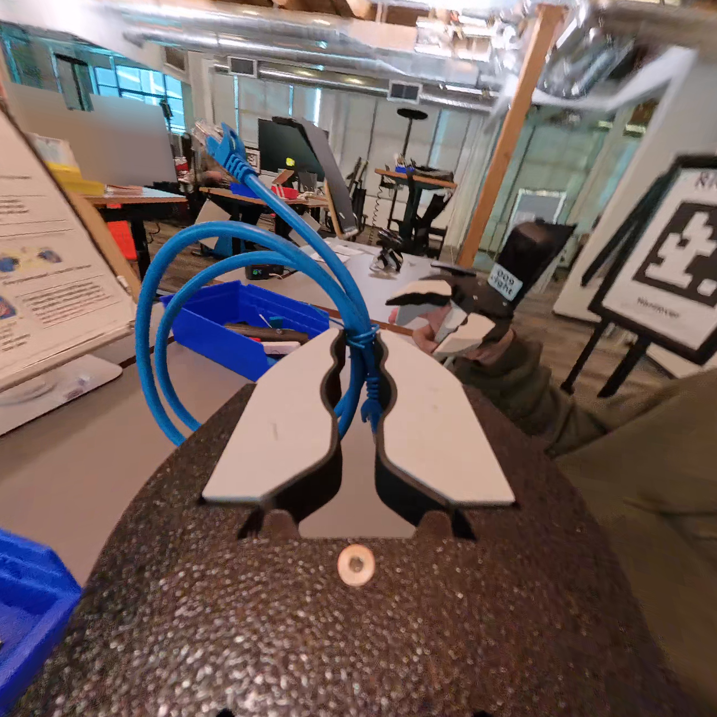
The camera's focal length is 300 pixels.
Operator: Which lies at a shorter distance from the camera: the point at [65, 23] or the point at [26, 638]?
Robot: The point at [26, 638]
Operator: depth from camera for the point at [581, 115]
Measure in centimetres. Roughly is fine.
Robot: 486 cm
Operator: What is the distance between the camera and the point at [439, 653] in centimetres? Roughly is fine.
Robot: 4 cm
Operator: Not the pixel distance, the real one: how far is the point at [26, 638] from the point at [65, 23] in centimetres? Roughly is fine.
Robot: 841 cm
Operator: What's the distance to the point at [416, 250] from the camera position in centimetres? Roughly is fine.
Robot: 342 cm
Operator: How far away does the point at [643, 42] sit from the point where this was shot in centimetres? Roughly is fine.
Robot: 246 cm
